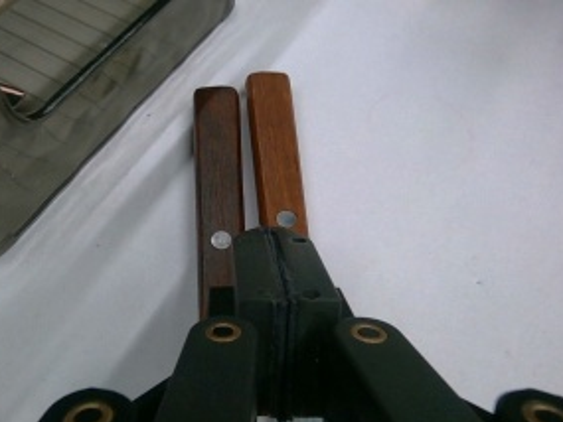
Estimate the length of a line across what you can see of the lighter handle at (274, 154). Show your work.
Actual size ≈ 1.5 cm
Endpoints: (252, 157), (298, 152)
Apparent size = √((298 − 252)² + (157 − 152)²) = 46 px
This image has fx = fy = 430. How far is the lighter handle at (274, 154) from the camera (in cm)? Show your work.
Depth = focal length × actual size / apparent size = 430 × 1.5 / 46 = 14.0 cm
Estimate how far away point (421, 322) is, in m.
0.129
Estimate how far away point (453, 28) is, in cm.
18.6
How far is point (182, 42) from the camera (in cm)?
16.2
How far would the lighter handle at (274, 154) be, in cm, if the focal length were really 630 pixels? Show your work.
Depth = focal length × actual size / apparent size = 630 × 1.5 / 46 = 20.5 cm
